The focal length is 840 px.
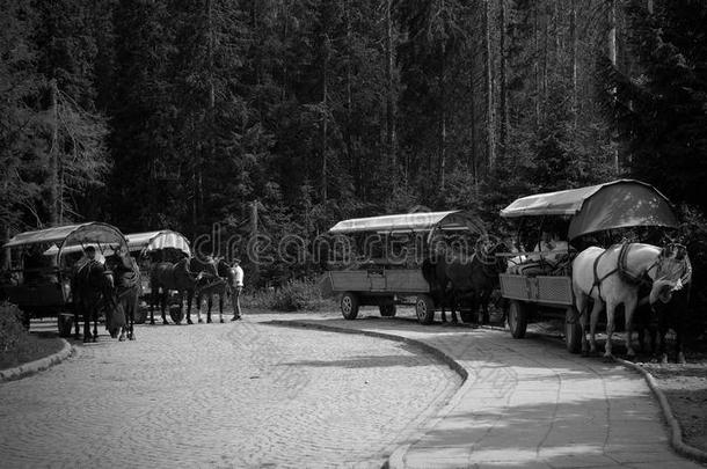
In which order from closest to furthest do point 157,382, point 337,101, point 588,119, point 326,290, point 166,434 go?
point 166,434 → point 157,382 → point 326,290 → point 588,119 → point 337,101

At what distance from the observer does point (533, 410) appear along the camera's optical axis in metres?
9.34

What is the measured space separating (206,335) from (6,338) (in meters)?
7.52

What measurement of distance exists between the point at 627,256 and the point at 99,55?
4335 cm

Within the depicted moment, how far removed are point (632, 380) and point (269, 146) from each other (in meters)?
37.5

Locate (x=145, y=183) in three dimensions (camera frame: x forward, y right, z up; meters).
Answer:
(49.38, -12.24, 3.00)

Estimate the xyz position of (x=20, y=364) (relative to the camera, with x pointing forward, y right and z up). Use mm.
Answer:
(14148, -5616, -2188)

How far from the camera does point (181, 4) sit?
4847cm

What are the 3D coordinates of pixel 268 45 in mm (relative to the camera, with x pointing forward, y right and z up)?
(50219, -5096, 11302)

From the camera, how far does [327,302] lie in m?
31.9

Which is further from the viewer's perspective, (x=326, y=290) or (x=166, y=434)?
(x=326, y=290)

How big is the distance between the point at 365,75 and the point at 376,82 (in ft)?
4.06

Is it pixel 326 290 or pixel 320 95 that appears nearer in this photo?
pixel 326 290

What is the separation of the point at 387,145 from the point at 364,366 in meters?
37.0

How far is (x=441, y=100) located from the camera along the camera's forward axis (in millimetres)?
48562

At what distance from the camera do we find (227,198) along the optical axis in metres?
44.4

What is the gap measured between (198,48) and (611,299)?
117ft

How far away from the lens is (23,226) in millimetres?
36438

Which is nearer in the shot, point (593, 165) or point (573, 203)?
point (573, 203)

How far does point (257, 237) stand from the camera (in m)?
40.5

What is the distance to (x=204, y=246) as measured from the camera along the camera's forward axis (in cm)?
4512

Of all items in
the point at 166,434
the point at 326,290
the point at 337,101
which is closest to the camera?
the point at 166,434

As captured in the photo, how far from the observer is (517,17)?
5000 cm
